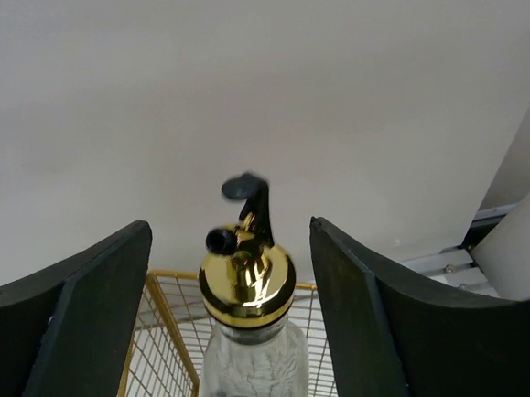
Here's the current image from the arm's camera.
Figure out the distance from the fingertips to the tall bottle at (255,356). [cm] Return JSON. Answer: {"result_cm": 5.0}
